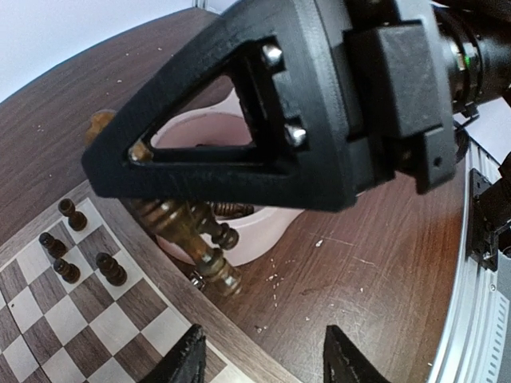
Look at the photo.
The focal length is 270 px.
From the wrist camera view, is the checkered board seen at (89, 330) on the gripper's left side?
yes
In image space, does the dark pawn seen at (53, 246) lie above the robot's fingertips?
yes
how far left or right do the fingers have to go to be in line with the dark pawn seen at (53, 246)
left: 168mm
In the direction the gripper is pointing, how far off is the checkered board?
approximately 37mm
